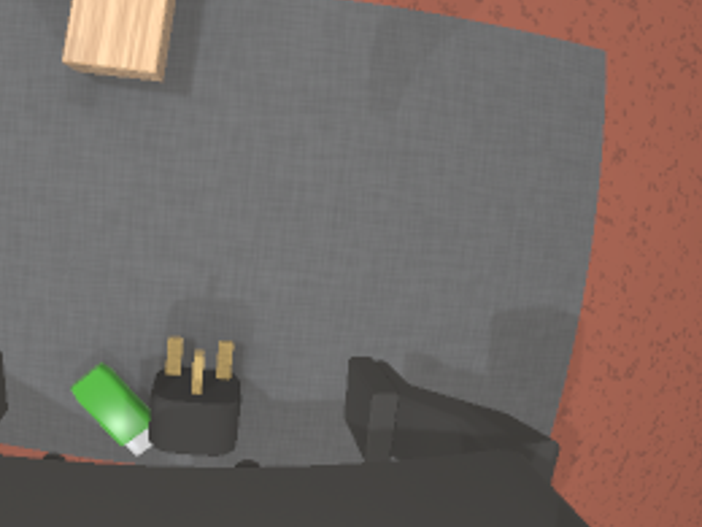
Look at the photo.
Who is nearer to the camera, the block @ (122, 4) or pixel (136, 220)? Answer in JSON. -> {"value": "block @ (122, 4)"}
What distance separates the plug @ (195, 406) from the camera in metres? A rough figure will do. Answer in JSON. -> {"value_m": 0.22}
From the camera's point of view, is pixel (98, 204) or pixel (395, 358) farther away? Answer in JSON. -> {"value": "pixel (395, 358)"}
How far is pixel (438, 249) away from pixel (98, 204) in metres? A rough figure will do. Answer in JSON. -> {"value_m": 0.16}
